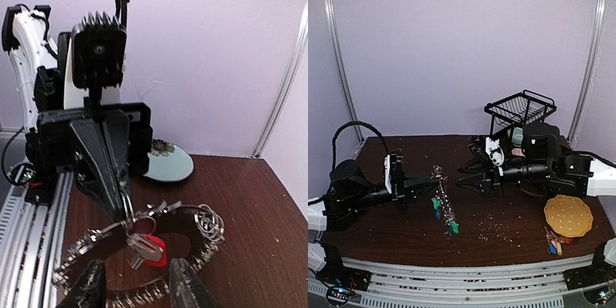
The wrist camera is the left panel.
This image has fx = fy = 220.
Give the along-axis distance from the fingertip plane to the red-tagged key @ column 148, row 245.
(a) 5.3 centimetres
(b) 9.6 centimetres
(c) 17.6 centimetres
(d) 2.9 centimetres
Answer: d
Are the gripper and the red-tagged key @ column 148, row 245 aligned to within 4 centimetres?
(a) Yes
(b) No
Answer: a
